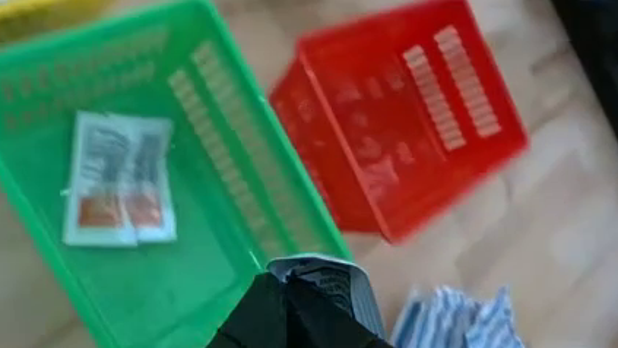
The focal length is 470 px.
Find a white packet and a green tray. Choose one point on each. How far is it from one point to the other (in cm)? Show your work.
White packet: pixel (100, 225), depth ≈ 22.0 cm
Green tray: pixel (151, 65), depth ≈ 23.3 cm
Offset in the image plane ≈ 8.2 cm
Depth offset = 23.3 - 22.0 = 1.3 cm
Total distance = √(offset in the image plane² + depth offset²) = √(8.2² + 1.3²) = 8.3 cm
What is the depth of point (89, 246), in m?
0.22
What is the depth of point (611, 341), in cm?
40.6
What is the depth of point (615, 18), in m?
0.46
